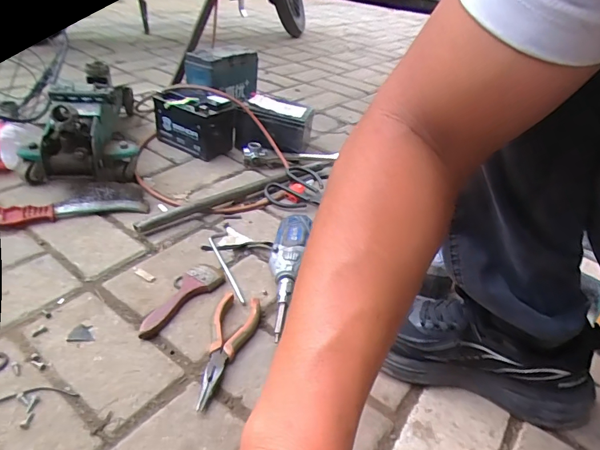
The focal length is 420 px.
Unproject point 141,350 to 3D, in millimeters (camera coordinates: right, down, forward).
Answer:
(-178, 141, 472)

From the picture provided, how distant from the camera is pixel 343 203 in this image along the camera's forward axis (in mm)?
258

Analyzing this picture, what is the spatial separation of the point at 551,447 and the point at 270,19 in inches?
76.85

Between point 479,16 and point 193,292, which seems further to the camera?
point 193,292

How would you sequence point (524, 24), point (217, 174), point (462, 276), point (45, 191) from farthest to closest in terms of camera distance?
point (217, 174)
point (45, 191)
point (462, 276)
point (524, 24)

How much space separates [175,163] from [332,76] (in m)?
0.759

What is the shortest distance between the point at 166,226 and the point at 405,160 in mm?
477

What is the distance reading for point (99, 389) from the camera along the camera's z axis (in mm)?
429

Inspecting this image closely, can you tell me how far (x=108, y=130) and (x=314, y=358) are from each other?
822 millimetres

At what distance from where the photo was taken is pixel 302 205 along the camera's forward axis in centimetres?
73.6

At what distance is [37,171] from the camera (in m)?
0.692

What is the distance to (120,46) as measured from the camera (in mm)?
1436

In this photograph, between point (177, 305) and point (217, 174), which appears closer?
point (177, 305)

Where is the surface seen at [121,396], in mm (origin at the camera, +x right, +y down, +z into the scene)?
(-181, 174, 425)

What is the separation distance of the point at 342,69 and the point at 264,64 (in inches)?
10.94

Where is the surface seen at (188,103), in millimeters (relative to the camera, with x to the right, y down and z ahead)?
(-214, -233, 806)

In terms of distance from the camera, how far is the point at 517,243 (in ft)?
1.167

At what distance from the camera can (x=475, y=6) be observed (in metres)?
0.212

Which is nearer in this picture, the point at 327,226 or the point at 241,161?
the point at 327,226

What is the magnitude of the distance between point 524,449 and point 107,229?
1.976ft

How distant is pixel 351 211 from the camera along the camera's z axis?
9.89 inches

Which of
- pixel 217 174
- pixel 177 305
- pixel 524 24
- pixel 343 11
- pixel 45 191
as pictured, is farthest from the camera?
pixel 343 11

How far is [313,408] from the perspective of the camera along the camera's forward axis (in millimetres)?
207
